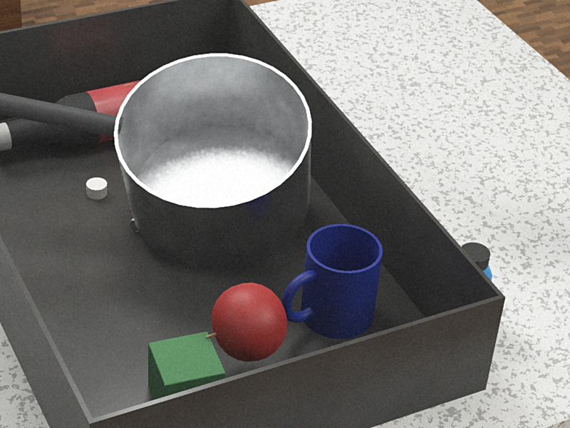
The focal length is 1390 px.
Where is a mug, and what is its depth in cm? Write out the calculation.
Pixel: (335, 290)
Opposite edges: (317, 332), (363, 228)
Span in pixels = sqrt((363 - 317)^2 + (332 - 228)^2) = 114 px
True span ≈ 11.3 cm
Depth = focal length * true span / span in pixels = 1390 * 11.3 / 114 = 137.8 cm
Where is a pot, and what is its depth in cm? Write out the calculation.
Pixel: (205, 157)
Opposite edges: (147, 75), (183, 264)
Span in pixels = sqrt((183 - 147)^2 + (264 - 75)^2) = 192 px
True span ≈ 20.1 cm
Depth = focal length * true span / span in pixels = 1390 * 20.1 / 192 = 145.5 cm
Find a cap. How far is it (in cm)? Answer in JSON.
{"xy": [96, 188], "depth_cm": 152.4}
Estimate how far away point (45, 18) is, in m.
3.35
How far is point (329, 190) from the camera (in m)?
1.55
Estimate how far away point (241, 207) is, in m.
1.36
